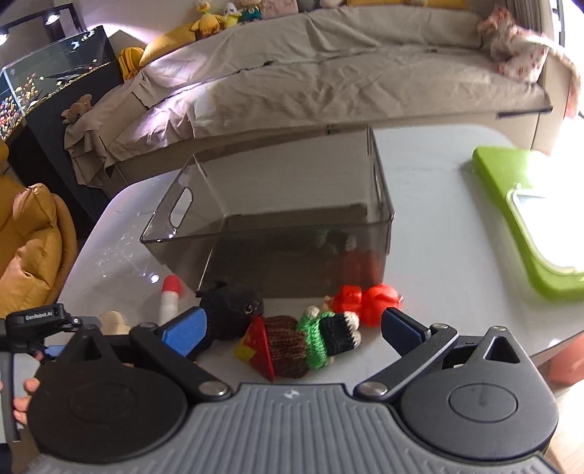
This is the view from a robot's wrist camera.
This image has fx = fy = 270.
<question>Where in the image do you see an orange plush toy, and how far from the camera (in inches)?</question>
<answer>(367, 299), 12 inches</answer>
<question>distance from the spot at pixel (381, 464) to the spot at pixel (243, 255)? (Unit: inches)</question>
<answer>about 11 inches</answer>
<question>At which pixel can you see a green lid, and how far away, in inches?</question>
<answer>(511, 204), 13 inches</answer>
